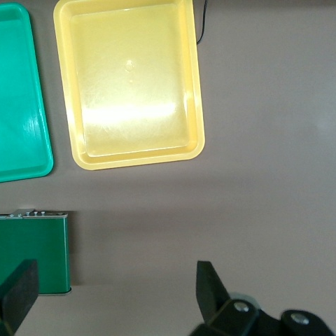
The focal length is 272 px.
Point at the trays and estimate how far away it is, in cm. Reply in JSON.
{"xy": [128, 83], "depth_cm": 54.6}
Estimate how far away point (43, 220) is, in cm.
51.0
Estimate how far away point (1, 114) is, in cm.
55.2
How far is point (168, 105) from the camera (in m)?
0.55
